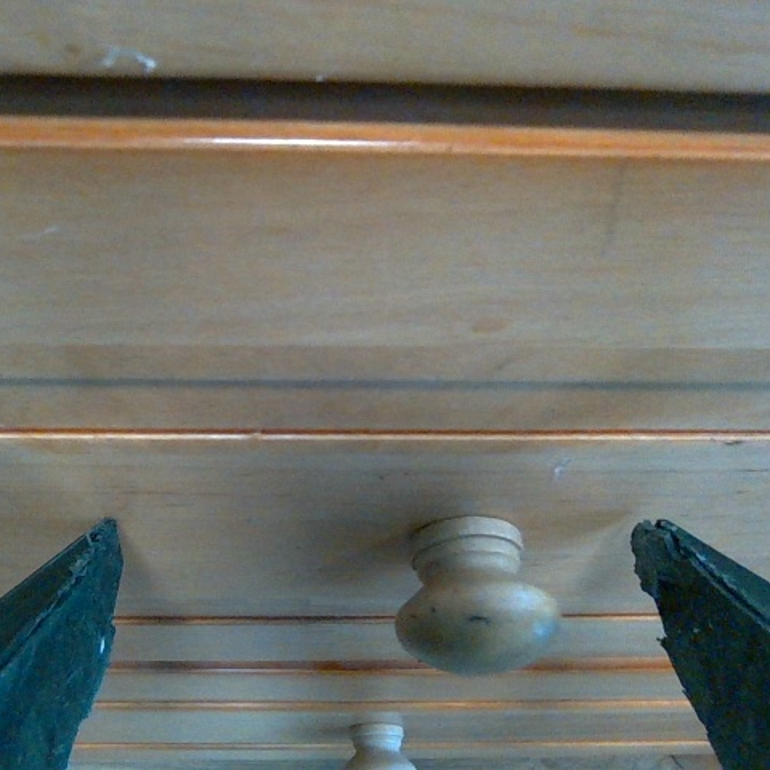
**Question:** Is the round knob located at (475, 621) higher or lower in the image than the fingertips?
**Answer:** Lower

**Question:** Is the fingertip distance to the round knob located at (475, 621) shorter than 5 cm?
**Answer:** Yes

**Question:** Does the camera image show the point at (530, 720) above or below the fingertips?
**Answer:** Below

